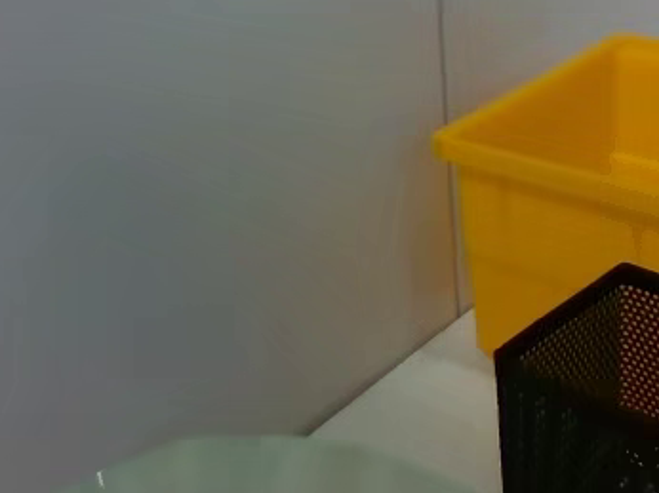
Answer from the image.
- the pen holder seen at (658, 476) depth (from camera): 35.1 cm.
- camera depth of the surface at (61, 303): 39.9 cm.
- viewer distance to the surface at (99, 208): 40.1 cm.
